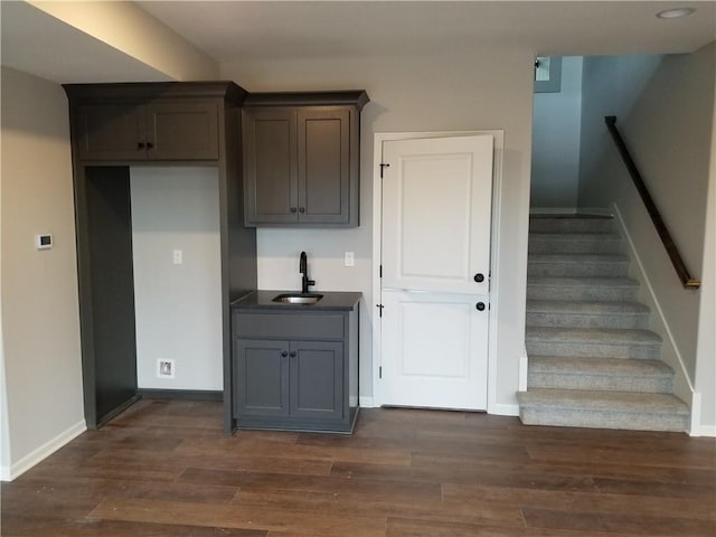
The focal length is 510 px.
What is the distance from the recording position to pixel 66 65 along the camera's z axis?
112 inches

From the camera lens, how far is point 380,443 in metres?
3.37

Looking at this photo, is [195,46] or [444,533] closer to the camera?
[444,533]

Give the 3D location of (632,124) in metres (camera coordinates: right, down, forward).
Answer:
(2.49, -1.30, 4.64)

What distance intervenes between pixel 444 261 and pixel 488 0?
5.34ft

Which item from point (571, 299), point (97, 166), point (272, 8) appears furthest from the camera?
point (571, 299)

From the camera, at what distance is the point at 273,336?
3.46m

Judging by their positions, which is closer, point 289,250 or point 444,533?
point 444,533

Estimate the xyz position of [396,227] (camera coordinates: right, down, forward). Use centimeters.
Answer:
(28, -30, 372)

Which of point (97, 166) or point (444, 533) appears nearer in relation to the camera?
point (444, 533)

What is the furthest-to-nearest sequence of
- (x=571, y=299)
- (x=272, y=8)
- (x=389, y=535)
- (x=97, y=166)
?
(x=571, y=299), (x=97, y=166), (x=272, y=8), (x=389, y=535)

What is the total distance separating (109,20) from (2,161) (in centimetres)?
101

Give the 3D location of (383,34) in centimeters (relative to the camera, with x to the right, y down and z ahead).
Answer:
(16, -149, 326)

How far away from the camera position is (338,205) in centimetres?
358

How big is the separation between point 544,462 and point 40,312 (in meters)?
3.21

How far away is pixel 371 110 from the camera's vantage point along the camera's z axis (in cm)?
375

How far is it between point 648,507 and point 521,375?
126 centimetres

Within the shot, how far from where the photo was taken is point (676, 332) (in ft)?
12.3

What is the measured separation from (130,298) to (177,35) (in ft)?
6.53

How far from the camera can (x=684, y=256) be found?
12.0 ft

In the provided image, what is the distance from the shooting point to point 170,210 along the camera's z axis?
13.0ft

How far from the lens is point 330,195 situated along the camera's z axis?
3.58 metres

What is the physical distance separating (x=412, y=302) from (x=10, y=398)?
8.59 ft
